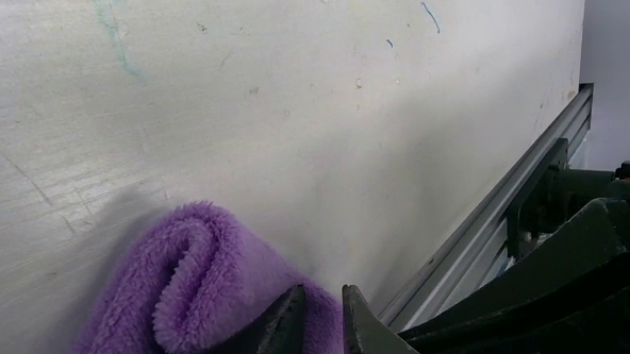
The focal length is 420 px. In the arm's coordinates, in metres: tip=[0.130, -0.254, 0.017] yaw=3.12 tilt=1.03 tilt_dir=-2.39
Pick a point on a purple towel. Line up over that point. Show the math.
Purple towel: at (200, 276)
Spot straight below the gripper: (319, 289)
Gap right in the picture ≈ -0.046 m
Gap up in the picture ≈ 0.016 m
Picture right, in the arm's axes = (cos(yaw), sin(yaw)) = (cos(3.12), sin(3.12)) = (-1.000, 0.022)
Picture up, in the arm's axes = (-sin(yaw), cos(yaw)) = (-0.022, -1.000)
Move = gap right × picture right + gap up × picture up = -0.046 × (-1.000, 0.022) + 0.016 × (-0.022, -1.000) = (0.046, -0.017) m
Target = tip + move = (0.130, -0.254) + (0.046, -0.017) = (0.176, -0.271) m
Length of the move = √(0.046² + (-0.017)²) = 0.049 m
Lined up already (within 0.02 m)? 0.049 ≥ 0.02, so no
